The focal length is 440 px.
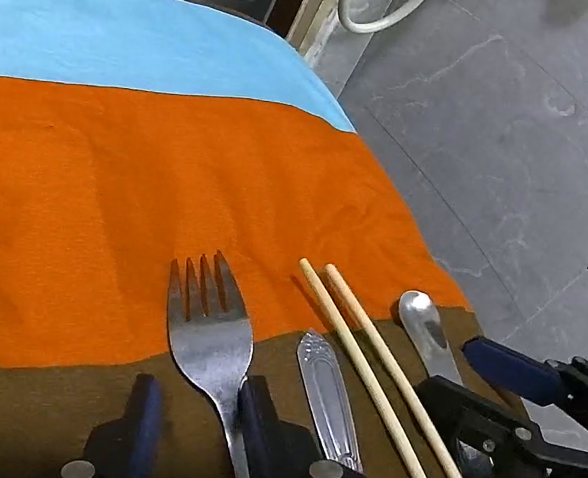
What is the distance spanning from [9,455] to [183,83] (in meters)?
0.21

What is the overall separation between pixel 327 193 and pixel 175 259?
10.7cm

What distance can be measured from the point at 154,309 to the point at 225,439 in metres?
0.05

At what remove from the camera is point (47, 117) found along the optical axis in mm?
166

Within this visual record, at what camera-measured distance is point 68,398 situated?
0.10 meters

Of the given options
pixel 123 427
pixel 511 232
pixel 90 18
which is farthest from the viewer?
pixel 511 232

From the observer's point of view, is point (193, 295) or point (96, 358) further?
point (193, 295)

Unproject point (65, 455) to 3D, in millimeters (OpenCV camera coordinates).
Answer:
(-56, 55, 89)

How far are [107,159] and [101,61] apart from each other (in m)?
0.09

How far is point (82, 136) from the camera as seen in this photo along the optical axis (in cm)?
16.9

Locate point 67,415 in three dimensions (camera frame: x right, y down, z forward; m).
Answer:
(-0.058, 0.046, 0.097)

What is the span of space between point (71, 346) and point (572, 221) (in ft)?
2.18

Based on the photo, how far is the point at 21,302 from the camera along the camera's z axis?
0.11 meters

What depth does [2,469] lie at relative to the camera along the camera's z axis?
78 millimetres

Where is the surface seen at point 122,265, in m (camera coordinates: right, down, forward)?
(-0.057, 0.009, 0.139)

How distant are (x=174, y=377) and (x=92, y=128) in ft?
0.39

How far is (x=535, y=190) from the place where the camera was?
0.61m

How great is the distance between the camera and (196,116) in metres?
0.22

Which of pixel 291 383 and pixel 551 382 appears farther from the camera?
pixel 551 382

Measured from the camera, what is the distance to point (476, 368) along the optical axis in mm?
193

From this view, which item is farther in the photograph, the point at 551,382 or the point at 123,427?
the point at 551,382

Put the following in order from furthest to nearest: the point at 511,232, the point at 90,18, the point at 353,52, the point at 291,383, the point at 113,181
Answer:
the point at 353,52 > the point at 511,232 > the point at 90,18 > the point at 113,181 > the point at 291,383

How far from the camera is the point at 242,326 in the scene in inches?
5.38
